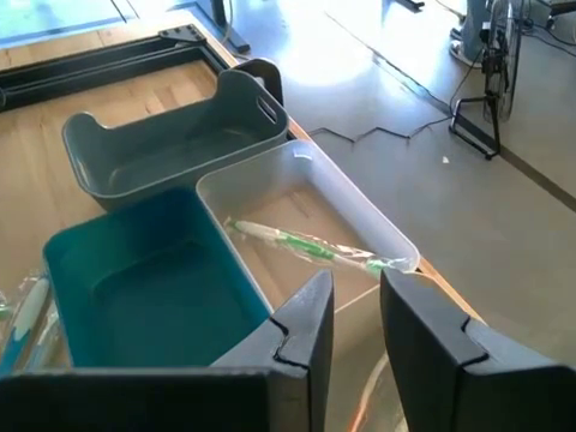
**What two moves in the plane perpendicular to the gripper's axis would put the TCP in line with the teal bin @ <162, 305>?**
You'd move 0.159 metres left and 0.144 metres down.

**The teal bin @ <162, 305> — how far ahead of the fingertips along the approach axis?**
I'd say 0.202 metres.

